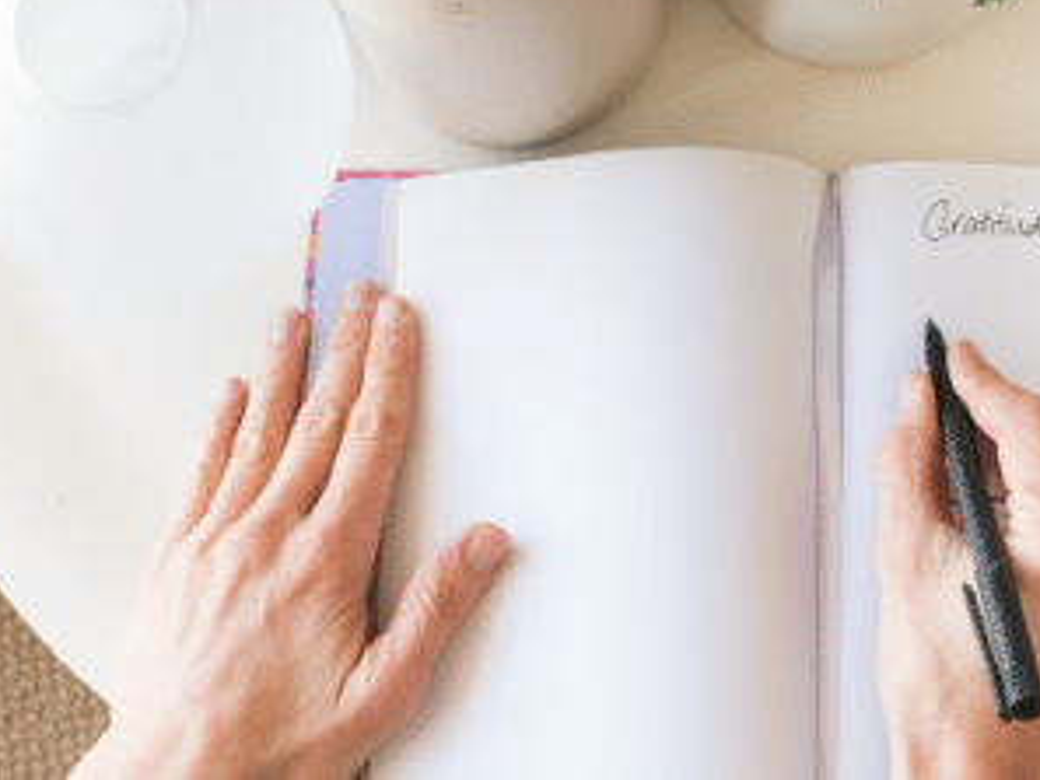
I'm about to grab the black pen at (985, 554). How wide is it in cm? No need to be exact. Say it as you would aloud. One centimetre
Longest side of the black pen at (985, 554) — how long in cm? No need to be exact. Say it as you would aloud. Thirteen centimetres
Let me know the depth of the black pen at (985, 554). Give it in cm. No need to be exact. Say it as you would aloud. Sixty-seven centimetres
